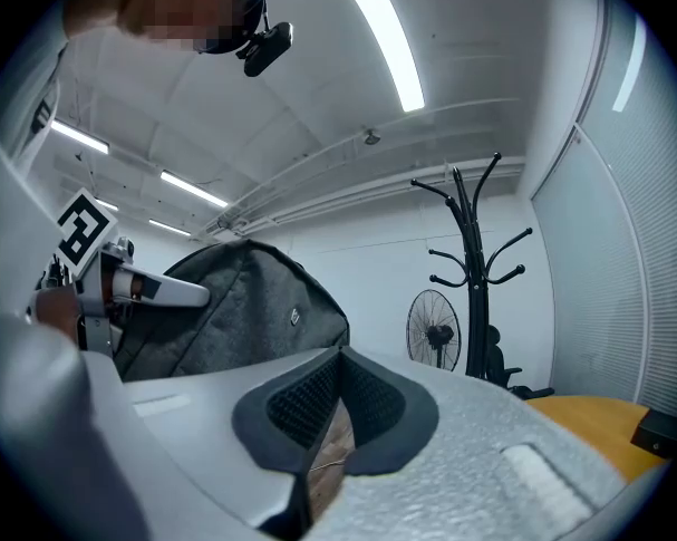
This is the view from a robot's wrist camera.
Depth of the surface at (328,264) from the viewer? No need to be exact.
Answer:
9 feet
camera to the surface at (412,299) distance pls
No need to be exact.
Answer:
6 feet
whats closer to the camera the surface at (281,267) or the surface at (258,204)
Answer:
the surface at (281,267)
